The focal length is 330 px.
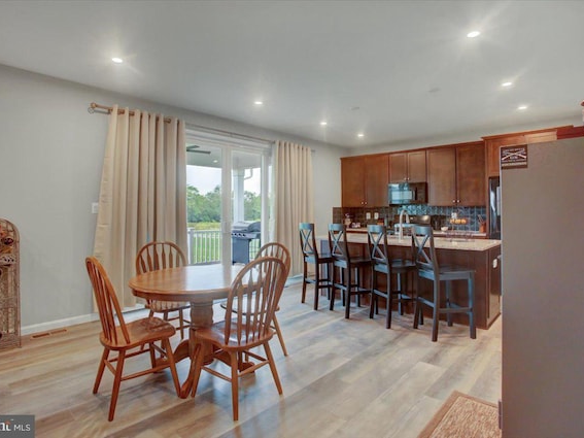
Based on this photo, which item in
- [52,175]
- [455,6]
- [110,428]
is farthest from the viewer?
[52,175]

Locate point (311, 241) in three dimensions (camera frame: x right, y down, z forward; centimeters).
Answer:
(26, 30, 447)

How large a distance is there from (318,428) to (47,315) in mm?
3085

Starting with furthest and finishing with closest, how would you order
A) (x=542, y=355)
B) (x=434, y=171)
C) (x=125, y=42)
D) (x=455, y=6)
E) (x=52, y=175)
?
(x=434, y=171) → (x=52, y=175) → (x=125, y=42) → (x=455, y=6) → (x=542, y=355)

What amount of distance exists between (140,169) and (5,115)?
4.16ft

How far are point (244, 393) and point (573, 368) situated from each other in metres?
1.81

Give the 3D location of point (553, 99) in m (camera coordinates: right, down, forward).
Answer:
(3.20, -1.46, 4.06)

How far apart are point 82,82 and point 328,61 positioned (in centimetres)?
261

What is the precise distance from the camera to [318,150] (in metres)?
6.58

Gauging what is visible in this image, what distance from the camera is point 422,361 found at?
8.90 feet

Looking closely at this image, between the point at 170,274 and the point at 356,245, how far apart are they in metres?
2.59

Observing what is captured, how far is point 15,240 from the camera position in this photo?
3.12m

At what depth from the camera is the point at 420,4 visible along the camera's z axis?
224cm

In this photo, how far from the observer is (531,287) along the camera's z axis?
135 cm

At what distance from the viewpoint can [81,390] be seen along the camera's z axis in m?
2.29

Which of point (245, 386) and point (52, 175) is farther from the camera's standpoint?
point (52, 175)

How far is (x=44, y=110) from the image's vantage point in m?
3.41

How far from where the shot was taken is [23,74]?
10.8 ft

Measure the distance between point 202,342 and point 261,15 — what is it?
2301mm

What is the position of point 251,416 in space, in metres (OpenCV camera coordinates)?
(-0.24, 1.17, 1.98)

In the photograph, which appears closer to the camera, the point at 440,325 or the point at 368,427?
the point at 368,427

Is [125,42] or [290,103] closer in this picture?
[125,42]

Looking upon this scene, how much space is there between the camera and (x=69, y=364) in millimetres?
2696
